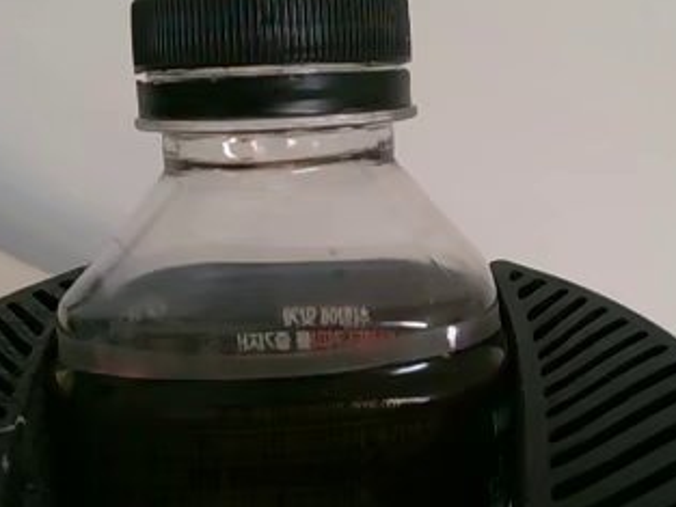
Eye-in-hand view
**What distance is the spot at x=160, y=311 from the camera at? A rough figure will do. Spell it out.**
Ten centimetres

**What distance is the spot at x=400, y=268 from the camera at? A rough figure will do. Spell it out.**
Ten centimetres

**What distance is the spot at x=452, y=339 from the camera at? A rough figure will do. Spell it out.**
Ten centimetres

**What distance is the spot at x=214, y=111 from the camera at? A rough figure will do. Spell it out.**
Ten centimetres

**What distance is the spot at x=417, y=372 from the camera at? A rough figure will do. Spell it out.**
Nine centimetres

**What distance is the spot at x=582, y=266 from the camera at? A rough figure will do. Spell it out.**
Seventy-four centimetres

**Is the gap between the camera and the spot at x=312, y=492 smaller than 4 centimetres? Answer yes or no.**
No

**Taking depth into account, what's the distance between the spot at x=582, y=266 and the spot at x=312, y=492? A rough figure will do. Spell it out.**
Sixty-eight centimetres

